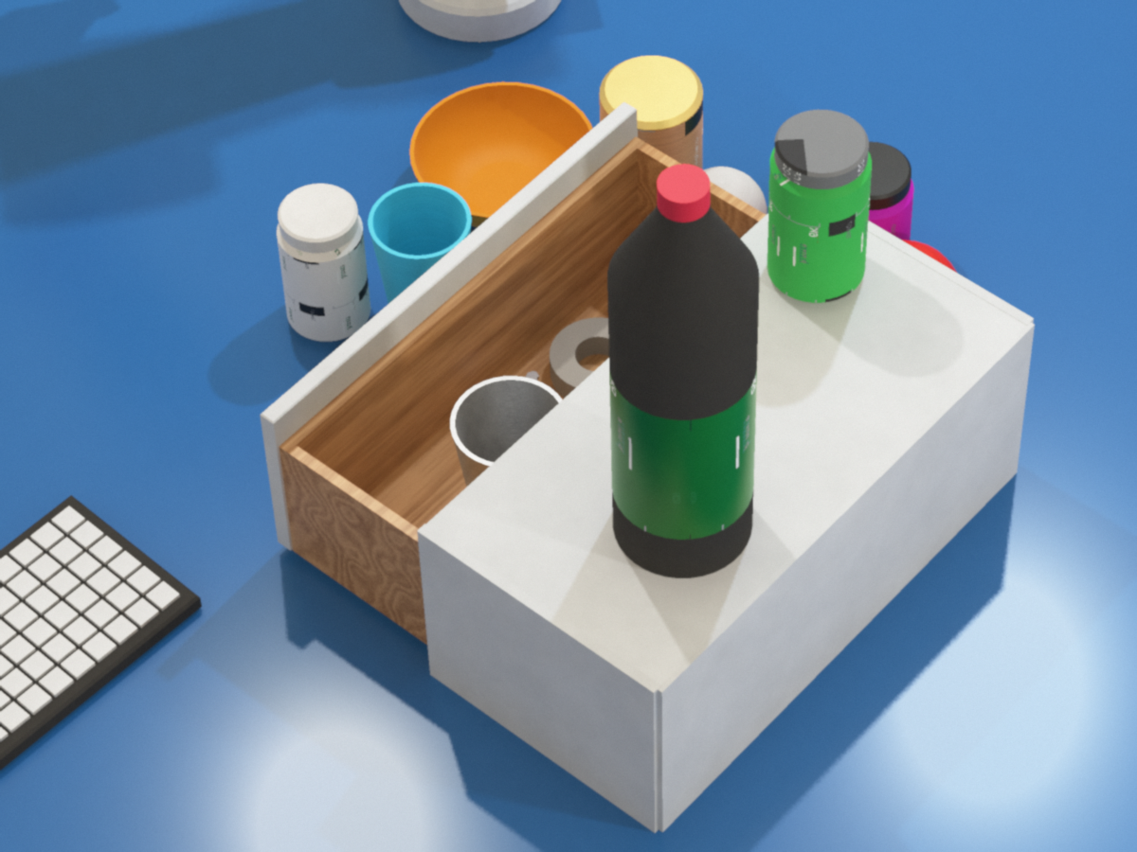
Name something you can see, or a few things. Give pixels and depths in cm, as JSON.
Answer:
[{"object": "bowl", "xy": [494, 141], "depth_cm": 265.7}]

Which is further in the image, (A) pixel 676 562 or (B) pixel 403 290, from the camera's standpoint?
(B) pixel 403 290

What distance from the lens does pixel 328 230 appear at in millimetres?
2468

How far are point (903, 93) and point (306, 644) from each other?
0.660 m

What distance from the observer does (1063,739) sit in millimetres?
2320

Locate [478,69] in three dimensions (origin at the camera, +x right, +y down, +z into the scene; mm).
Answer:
(-69, -271, 2719)

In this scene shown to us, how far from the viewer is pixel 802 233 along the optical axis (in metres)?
2.299

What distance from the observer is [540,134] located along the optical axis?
8.701 ft

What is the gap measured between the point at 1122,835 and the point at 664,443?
0.418 m

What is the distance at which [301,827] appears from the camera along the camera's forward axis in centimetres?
229.0

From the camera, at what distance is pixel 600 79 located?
270.9 centimetres

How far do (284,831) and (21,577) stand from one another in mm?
268

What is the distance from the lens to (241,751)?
2329 mm

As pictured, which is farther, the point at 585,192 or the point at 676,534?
the point at 585,192

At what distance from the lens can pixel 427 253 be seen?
2.549 m

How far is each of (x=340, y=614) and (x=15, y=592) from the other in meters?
0.218

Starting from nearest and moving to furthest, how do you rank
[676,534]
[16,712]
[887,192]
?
1. [676,534]
2. [16,712]
3. [887,192]

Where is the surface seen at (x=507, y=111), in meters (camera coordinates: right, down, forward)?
(-0.045, -0.234, 2.654)
